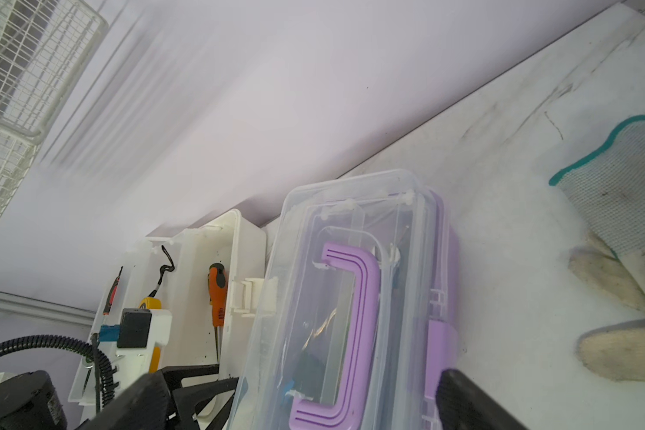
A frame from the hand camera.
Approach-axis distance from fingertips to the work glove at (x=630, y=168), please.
5.4 inches

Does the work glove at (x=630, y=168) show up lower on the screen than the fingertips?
No

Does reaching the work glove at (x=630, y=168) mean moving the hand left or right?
Right

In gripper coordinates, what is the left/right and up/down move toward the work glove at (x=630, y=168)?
9.1 inches to the right, then 1.1 inches up

